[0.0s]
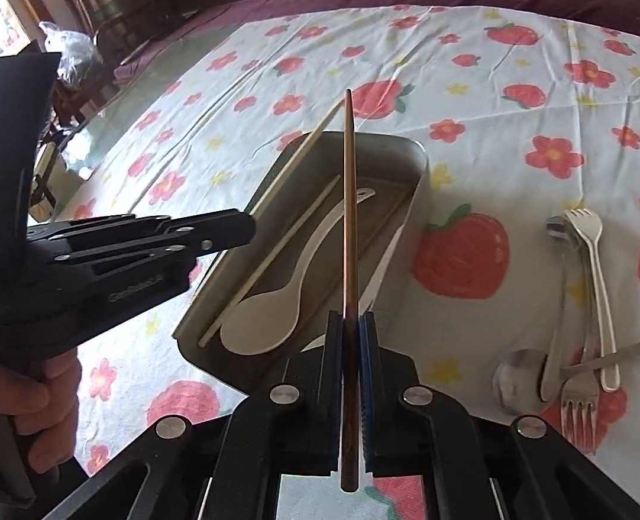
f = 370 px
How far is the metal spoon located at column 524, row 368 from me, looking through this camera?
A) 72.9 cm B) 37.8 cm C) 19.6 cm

C

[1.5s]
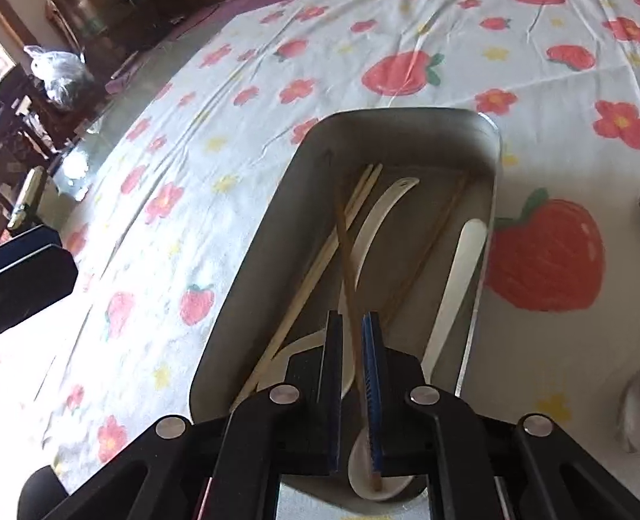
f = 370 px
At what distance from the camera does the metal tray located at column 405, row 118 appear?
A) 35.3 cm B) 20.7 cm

B

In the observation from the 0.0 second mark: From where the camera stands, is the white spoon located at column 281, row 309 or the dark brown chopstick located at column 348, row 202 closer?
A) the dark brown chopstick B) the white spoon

A

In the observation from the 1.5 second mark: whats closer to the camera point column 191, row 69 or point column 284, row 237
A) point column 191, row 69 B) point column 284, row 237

B

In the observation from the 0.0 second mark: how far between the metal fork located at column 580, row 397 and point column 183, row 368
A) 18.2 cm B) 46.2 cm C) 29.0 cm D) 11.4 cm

C

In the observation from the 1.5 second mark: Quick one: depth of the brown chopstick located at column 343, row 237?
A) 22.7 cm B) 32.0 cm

A

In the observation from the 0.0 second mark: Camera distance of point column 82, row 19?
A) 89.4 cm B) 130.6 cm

B

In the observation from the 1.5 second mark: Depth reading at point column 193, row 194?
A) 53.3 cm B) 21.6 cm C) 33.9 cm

C

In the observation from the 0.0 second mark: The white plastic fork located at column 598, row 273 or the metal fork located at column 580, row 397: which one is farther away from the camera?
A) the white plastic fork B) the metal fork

A

